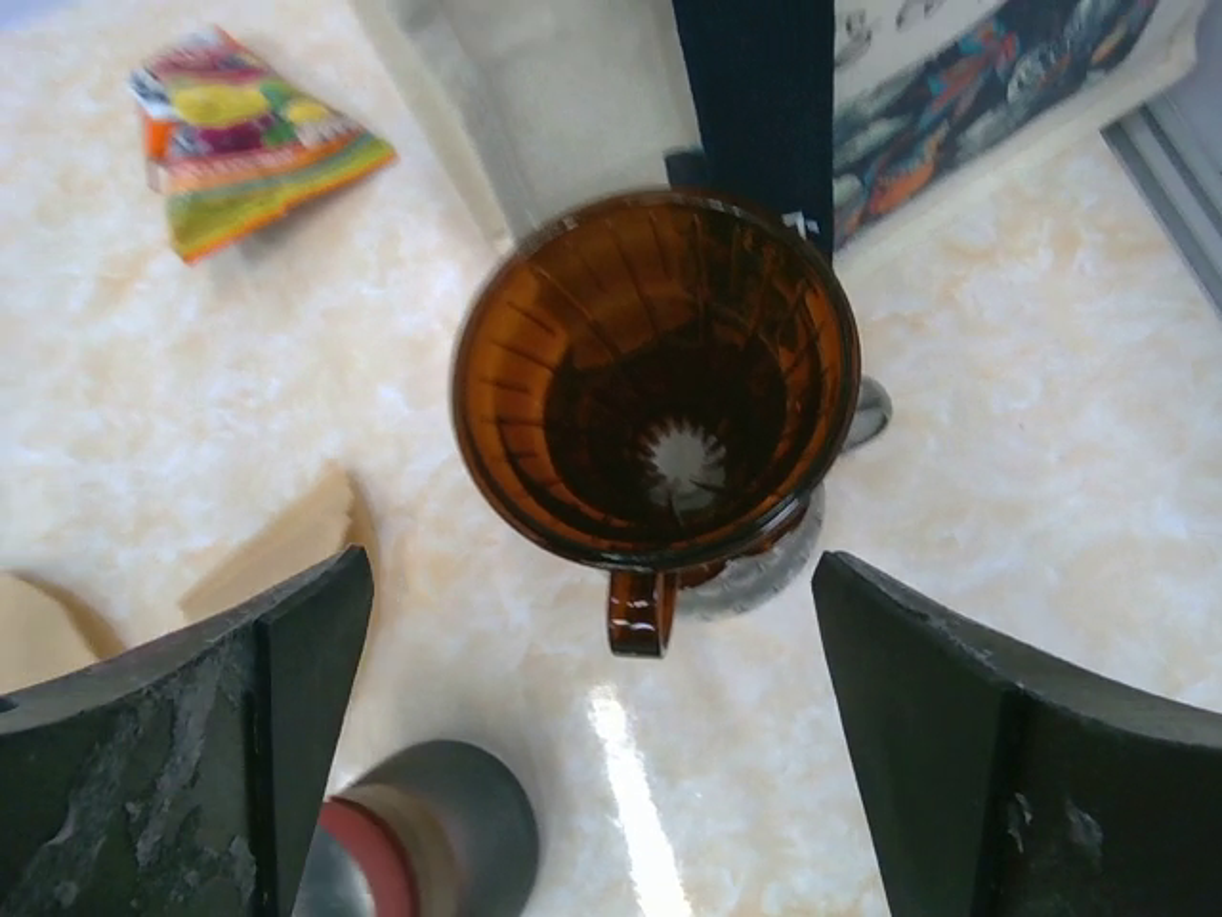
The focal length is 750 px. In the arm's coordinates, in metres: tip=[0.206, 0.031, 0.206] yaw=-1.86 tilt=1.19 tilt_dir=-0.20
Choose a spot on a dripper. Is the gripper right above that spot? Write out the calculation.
Dripper: pixel (655, 383)
Going straight down, the gripper lands at: (634, 600)
Offset right in the image: about 0.003 m
Offset up in the image: about 0.075 m
Image right, in the arm's axes = (cos(yaw), sin(yaw)) = (cos(-1.86), sin(-1.86)) = (-0.285, -0.958)
Image up, in the arm's axes = (-sin(yaw), cos(yaw)) = (0.958, -0.285)
Move = offset right * image right + offset up * image up = 0.003 * (-0.285, -0.958) + 0.075 * (0.958, -0.285) = (0.071, -0.024) m
New position = tip + move = (0.206, 0.031) + (0.071, -0.024) = (0.277, 0.007) m
Distance to move = sqrt(0.071^2 + (-0.024)^2) = 0.075 m
Lined up (within 0.02 m)? 0.075 >= 0.02, so no
